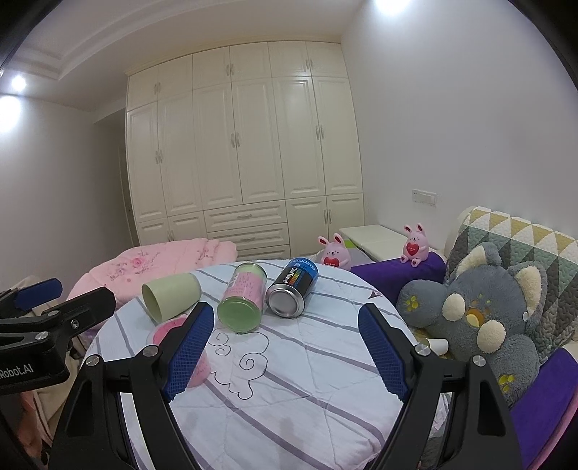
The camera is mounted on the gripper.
### Starting at the middle of the photo, does the path to the pale green cup located at (169, 296) head towards or away from the left border?
A. towards B. away from
A

### A shout from the camera bounces off each object. Which of the pink cup located at (155, 337) or the pale green cup located at (169, 296) sends its echo back quicker?
A. the pink cup B. the pale green cup
A

### Someone sees this photo directly on a screen. Which half, right or left, should they look at to find the pale green cup located at (169, 296)?
A. right B. left
B

### Starting at the camera, which would the arm touch after the shorter straight move, the pink cup located at (155, 337) or the pale green cup located at (169, 296)?
A. the pink cup B. the pale green cup
A

### Would the pink cup located at (155, 337) be in the half of this photo touching the neighbouring image if the neighbour went on the right?
A. no B. yes
A

### Of left or right, which half of the picture contains the pink cup located at (155, 337)?
A. right B. left
B

